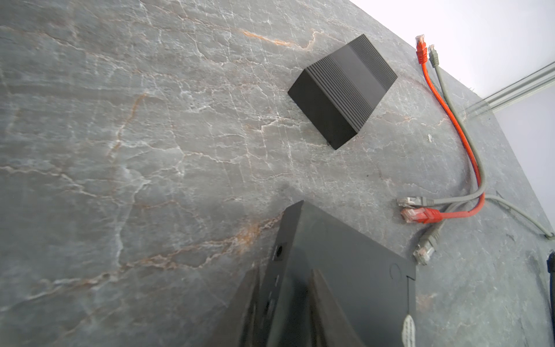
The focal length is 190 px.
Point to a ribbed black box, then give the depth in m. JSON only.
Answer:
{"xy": [342, 90], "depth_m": 0.171}

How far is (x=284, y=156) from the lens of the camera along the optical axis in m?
0.152

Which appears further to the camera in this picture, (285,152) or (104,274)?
(285,152)

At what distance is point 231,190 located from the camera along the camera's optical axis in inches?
4.88

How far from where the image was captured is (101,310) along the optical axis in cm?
8.1

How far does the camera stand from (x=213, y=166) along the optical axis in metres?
0.124

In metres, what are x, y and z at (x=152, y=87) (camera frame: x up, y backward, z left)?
(0.049, -0.123, 0.081)

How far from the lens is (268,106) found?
0.163 metres

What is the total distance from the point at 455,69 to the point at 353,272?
0.610 m

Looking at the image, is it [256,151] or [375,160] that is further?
[375,160]

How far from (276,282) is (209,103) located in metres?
0.115

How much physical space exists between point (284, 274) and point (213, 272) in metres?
0.041

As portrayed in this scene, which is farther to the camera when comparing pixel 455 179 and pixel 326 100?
pixel 455 179

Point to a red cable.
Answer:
[432,215]

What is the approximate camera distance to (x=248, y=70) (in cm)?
16.7

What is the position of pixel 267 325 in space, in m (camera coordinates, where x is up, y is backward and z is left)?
(-0.060, -0.081, 0.006)

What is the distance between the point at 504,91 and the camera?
555 millimetres

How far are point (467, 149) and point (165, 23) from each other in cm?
44.8

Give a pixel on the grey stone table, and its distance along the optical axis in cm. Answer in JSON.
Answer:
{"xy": [150, 150], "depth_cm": 11.1}

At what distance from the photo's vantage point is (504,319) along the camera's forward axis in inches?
8.40
